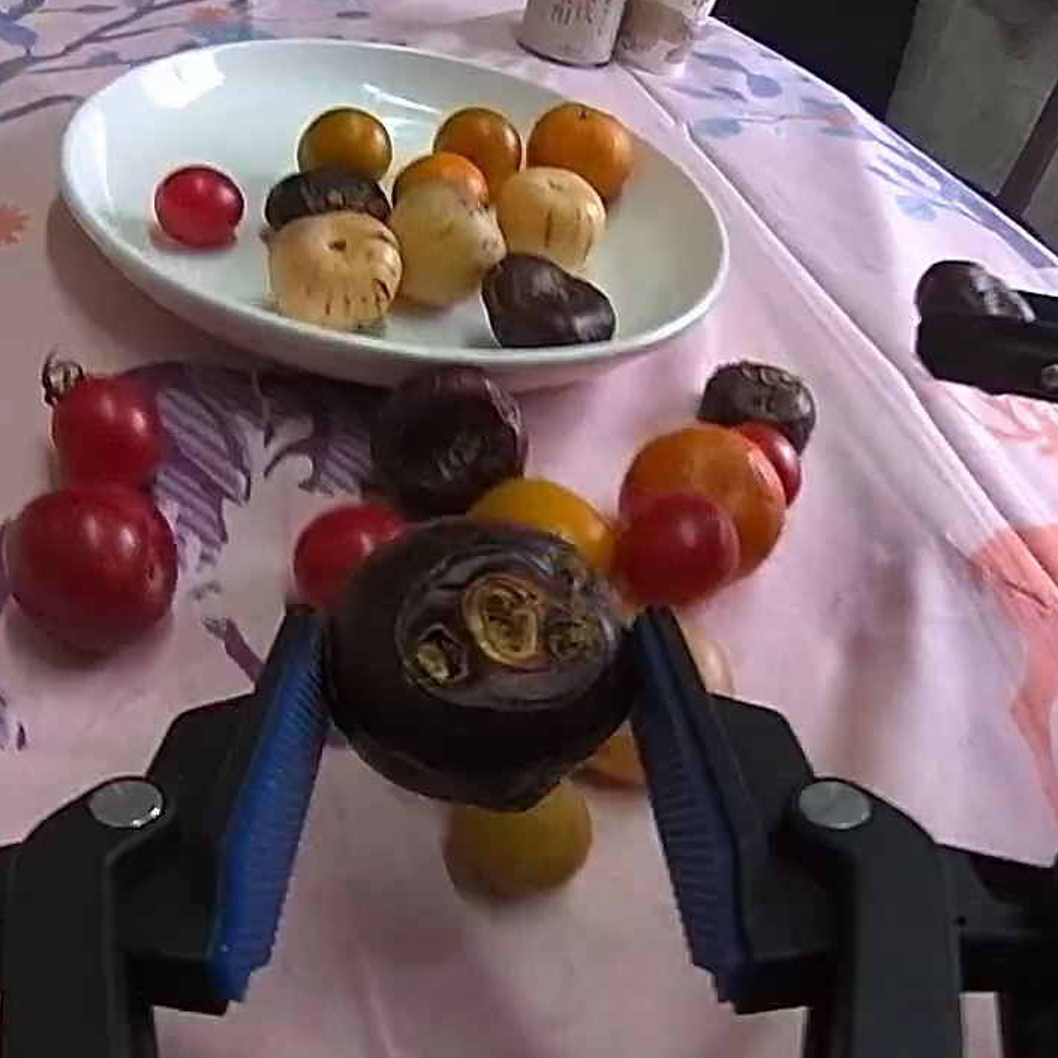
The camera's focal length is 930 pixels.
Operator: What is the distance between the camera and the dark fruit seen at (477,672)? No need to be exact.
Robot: approximately 4 inches
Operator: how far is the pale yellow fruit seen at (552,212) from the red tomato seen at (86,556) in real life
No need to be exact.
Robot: approximately 8 inches
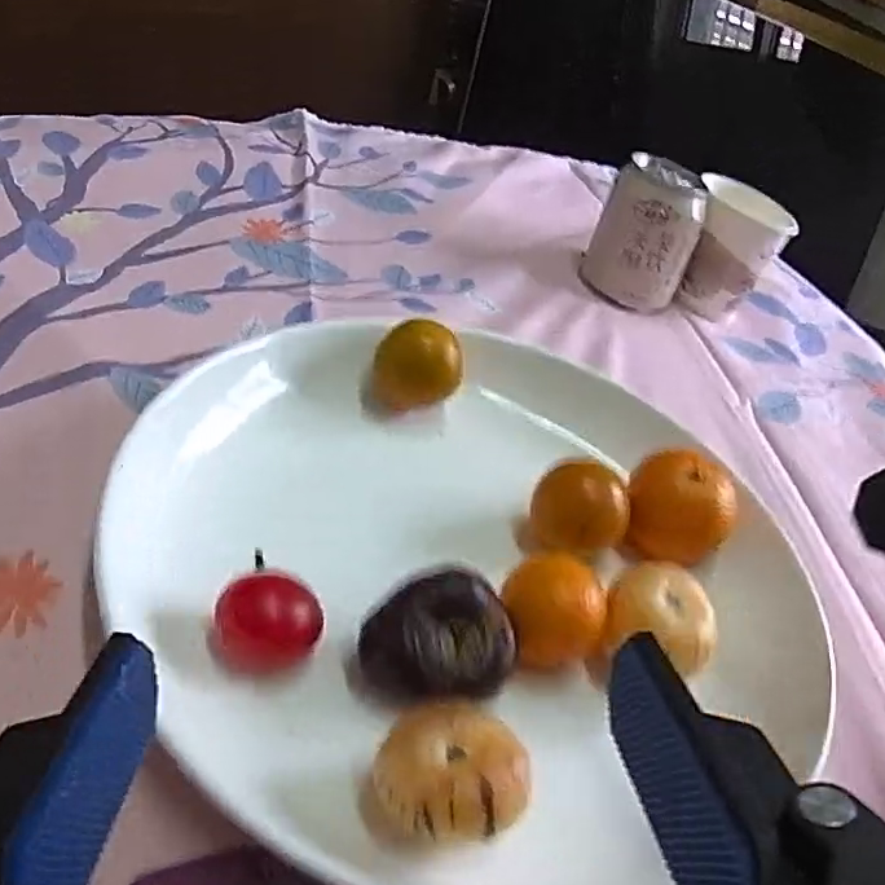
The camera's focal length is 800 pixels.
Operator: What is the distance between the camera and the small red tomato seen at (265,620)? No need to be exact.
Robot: approximately 9 inches
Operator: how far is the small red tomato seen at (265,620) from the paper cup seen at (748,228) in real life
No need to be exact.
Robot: approximately 16 inches
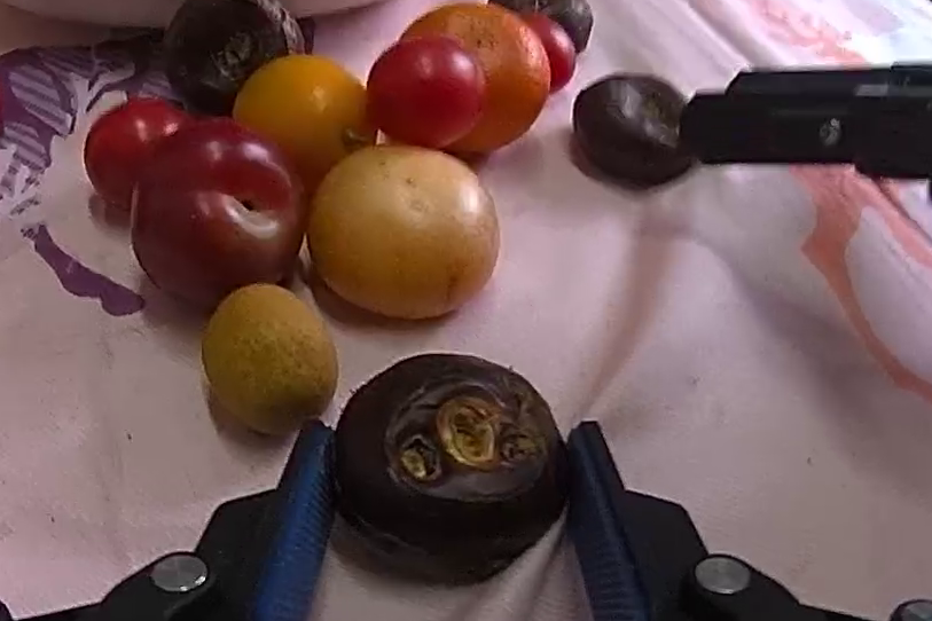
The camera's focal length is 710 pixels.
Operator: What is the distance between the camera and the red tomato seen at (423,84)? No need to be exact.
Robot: approximately 6 inches
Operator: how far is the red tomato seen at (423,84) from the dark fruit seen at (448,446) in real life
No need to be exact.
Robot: approximately 3 inches
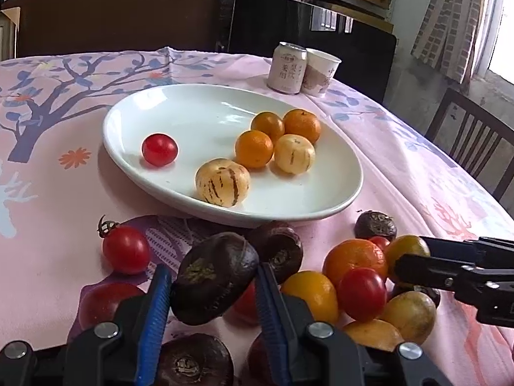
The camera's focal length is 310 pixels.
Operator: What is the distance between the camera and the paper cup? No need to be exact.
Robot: approximately 20 inches
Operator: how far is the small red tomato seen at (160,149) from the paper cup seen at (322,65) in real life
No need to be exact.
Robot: approximately 16 inches
